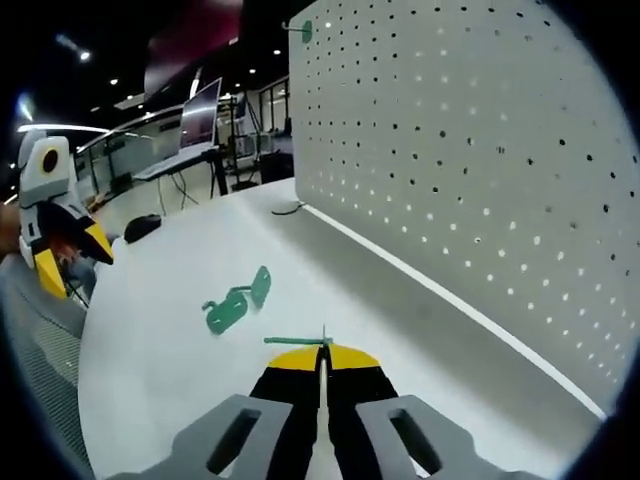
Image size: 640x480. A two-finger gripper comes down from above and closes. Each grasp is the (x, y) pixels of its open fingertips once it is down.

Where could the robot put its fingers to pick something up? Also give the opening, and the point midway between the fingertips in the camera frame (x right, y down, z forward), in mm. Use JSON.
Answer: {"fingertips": [[213, 303], [248, 333]], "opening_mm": 56, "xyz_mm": [-86, 64, 172]}

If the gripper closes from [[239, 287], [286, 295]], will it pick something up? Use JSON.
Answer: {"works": true}

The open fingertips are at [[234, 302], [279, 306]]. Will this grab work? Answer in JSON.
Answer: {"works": false, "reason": "blocked"}

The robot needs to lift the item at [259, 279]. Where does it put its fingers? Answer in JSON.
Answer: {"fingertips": [[249, 288], [277, 292]]}

